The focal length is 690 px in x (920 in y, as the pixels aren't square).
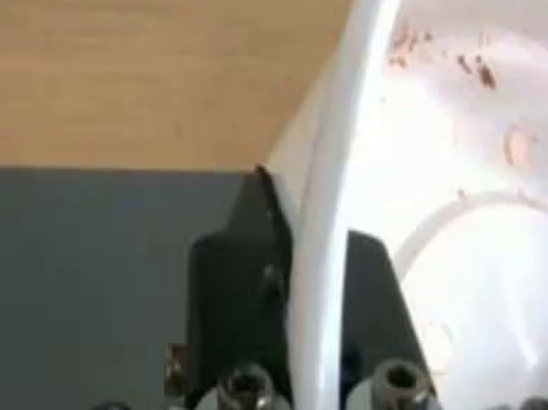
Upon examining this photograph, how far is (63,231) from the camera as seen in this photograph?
45.4 cm

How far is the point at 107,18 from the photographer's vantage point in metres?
0.593

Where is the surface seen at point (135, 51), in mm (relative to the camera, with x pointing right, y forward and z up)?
(-122, 587, 101)

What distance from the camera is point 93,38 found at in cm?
56.9

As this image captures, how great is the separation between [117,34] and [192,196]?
0.145m

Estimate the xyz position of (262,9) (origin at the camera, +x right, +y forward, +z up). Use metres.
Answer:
(-0.014, 0.711, 0.153)

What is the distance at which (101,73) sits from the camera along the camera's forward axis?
553mm

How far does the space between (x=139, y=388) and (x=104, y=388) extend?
22 millimetres

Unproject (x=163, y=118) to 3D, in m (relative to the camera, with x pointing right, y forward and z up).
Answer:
(-0.093, 0.557, 0.054)

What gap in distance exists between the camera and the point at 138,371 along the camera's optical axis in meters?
0.425

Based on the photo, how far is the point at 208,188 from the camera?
0.535 m

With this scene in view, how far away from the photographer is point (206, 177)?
54.3 centimetres

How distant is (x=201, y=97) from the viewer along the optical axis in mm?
591

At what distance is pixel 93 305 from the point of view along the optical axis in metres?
0.435
